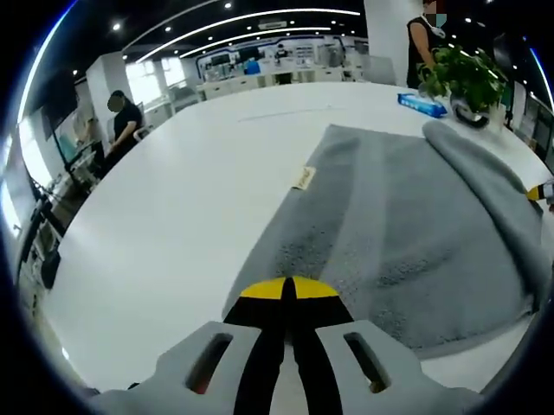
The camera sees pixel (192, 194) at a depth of 22.1 cm.
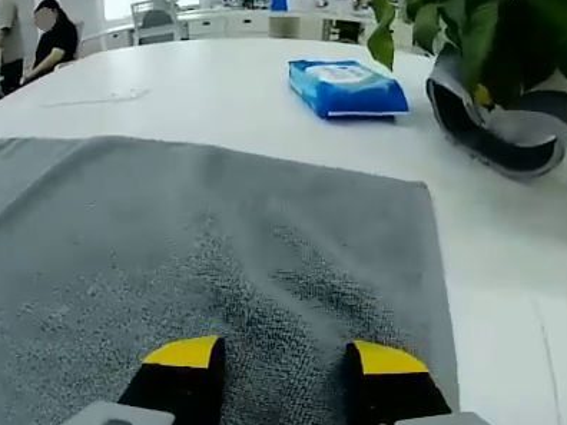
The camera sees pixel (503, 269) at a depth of 15.4 cm.
